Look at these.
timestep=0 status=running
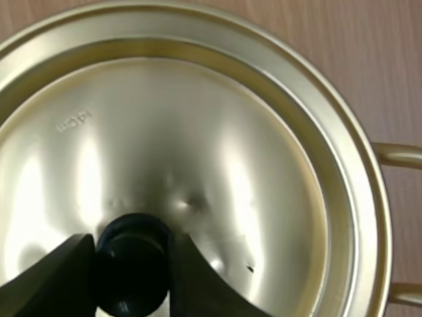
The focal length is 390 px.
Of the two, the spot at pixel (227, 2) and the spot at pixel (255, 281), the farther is the spot at pixel (227, 2).
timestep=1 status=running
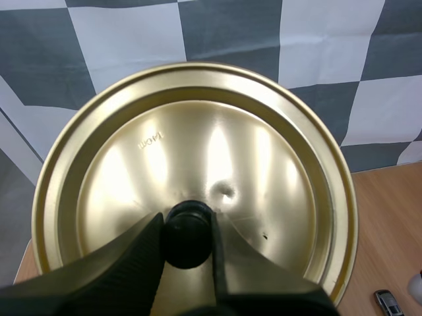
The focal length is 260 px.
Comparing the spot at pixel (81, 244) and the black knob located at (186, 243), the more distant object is the spot at pixel (81, 244).
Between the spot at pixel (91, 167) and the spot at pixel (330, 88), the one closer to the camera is the spot at pixel (91, 167).
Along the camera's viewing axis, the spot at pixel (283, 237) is 149 millimetres out.
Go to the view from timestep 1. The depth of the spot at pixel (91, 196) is 153 millimetres.
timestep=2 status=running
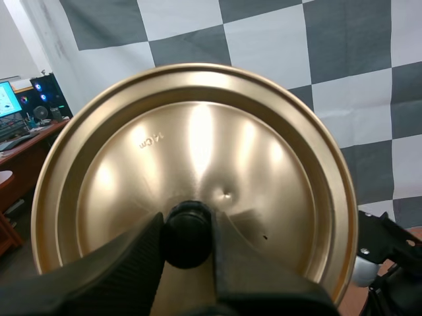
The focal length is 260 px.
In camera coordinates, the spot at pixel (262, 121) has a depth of 151 millimetres.
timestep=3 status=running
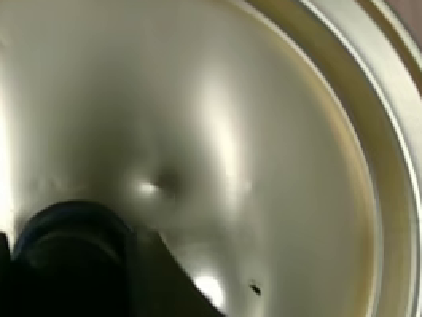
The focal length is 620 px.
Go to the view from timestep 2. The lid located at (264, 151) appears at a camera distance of 149 millimetres.
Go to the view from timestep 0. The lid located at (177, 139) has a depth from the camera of 149 millimetres.
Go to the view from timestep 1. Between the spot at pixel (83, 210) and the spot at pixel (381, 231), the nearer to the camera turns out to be the spot at pixel (83, 210).
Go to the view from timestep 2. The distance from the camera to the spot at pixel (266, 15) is 501 millimetres.
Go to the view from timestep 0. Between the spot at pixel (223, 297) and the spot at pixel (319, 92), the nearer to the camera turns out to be the spot at pixel (223, 297).
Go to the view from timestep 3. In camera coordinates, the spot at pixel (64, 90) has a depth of 144 millimetres.
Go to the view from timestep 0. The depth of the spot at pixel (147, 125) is 148 millimetres.
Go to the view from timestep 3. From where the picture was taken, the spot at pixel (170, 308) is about 90 millimetres away.
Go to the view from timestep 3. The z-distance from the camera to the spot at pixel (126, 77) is 145 millimetres.
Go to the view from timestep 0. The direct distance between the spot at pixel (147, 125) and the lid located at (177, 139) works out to 13 millimetres.
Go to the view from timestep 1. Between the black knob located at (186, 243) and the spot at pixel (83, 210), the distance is 74 millimetres.
